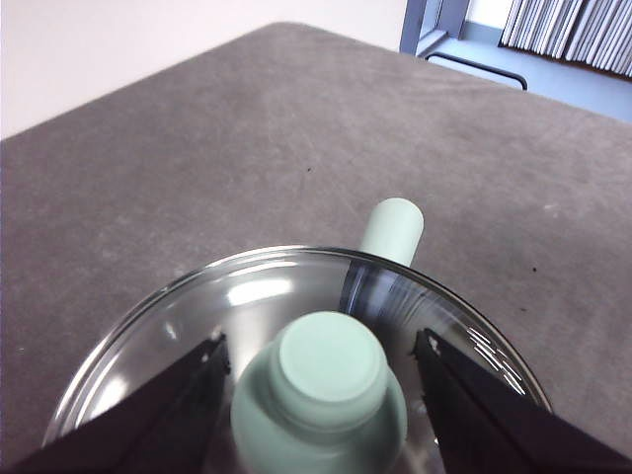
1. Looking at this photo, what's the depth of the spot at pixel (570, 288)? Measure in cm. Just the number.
39.2
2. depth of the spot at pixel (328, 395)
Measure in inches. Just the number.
4.1
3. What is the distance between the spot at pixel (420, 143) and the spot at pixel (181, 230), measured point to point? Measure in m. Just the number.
0.303
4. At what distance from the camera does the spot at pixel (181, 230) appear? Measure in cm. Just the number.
40.4
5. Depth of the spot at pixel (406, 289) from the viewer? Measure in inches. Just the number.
7.2
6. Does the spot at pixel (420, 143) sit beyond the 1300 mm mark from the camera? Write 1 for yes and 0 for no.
0
